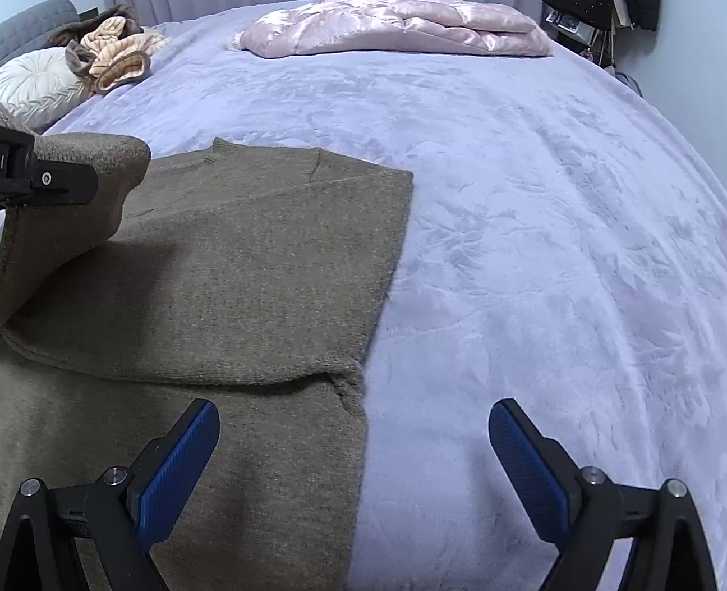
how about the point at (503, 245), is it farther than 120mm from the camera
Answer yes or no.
yes

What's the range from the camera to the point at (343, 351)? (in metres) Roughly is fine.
0.16m

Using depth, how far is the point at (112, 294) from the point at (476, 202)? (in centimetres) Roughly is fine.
26cm

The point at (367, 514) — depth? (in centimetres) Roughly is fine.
12cm

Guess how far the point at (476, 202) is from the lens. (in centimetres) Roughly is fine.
23cm

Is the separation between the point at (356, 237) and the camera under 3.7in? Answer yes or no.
no

